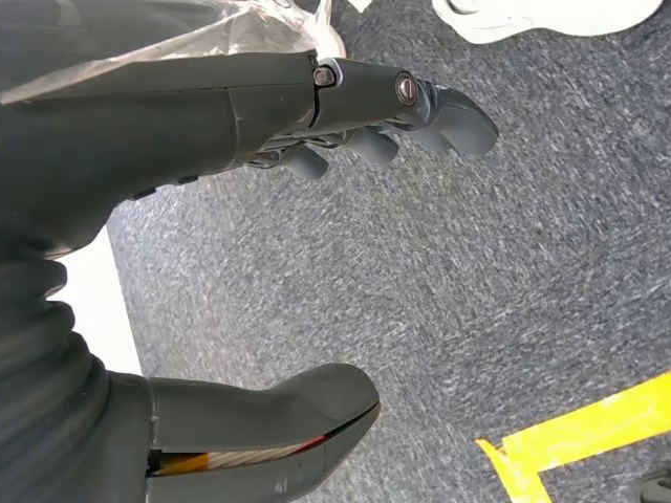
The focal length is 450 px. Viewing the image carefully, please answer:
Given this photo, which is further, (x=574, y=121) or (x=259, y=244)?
(x=259, y=244)

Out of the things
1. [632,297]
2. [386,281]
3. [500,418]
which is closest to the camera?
[632,297]

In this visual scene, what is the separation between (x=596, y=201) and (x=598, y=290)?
0.12m

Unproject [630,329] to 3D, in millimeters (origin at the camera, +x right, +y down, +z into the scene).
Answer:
(383, 102, 552)

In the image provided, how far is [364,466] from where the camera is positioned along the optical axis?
88.7 centimetres

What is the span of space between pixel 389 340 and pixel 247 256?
1.595ft

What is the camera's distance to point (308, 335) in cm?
100.4

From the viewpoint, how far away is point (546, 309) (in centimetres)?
63.0

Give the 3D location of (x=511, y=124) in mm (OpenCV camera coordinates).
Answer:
(268, -194, 668)

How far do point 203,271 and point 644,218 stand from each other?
3.635 feet

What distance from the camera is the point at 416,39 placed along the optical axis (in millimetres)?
792

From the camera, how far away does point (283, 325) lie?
1.07 m

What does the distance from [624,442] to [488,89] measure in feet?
1.78

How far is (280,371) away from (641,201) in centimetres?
82.4

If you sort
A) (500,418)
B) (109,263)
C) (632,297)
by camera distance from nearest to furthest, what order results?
(632,297) → (500,418) → (109,263)

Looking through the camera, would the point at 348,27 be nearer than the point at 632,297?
No

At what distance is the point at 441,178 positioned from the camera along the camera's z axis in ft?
2.48

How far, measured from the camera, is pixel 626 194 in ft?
1.82

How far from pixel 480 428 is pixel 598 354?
0.747ft

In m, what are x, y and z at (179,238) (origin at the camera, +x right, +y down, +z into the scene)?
(-0.477, -0.040, 1.439)

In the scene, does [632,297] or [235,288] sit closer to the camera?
[632,297]

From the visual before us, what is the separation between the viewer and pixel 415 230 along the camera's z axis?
79.6 centimetres

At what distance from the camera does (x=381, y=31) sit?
853mm
